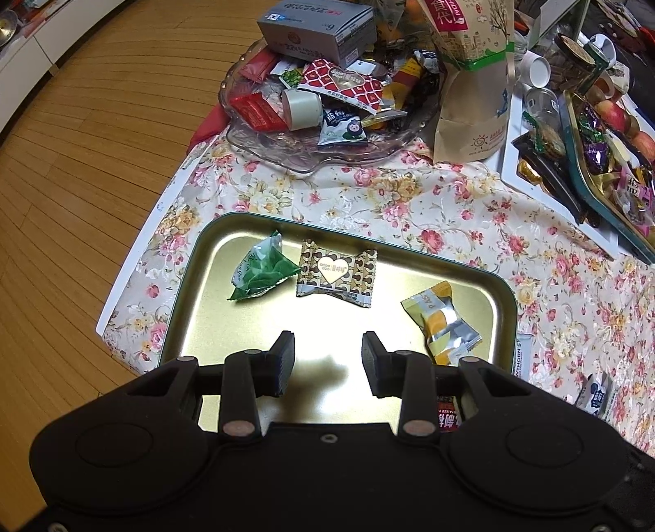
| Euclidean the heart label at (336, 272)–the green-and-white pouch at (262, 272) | 6.4 cm |
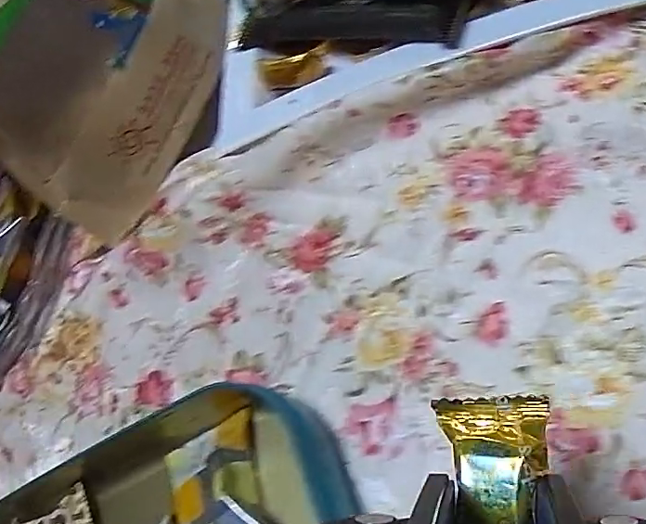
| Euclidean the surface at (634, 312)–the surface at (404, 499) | 11.0 cm |
